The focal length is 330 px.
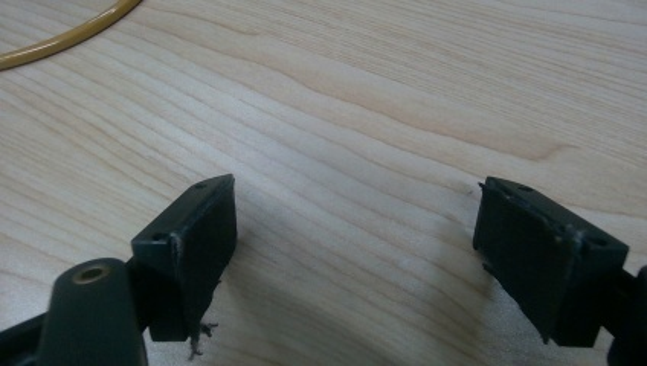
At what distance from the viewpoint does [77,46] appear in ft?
0.508

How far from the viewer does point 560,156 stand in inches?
5.03

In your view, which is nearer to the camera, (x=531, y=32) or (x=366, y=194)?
(x=366, y=194)

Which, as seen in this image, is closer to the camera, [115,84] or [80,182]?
[80,182]

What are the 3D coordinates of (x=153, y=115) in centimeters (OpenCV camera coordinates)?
(-7.2, -2.9, 13.9)

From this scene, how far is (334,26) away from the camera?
15.9 cm

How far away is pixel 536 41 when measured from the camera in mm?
153

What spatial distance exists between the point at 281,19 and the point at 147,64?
0.218 feet

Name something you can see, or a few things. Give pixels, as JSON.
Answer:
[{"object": "wire stand", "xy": [69, 35]}]

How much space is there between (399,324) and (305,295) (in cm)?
3.1

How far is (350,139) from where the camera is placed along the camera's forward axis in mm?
134

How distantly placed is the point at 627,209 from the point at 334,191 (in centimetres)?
10.5

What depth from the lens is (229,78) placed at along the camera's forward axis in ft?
0.482

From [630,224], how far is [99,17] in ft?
0.781

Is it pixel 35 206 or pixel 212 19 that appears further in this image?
pixel 212 19

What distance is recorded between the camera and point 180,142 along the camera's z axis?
13.5cm

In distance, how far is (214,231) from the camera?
0.267 feet

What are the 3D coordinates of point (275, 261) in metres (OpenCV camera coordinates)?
(-0.016, 0.027, 0.114)
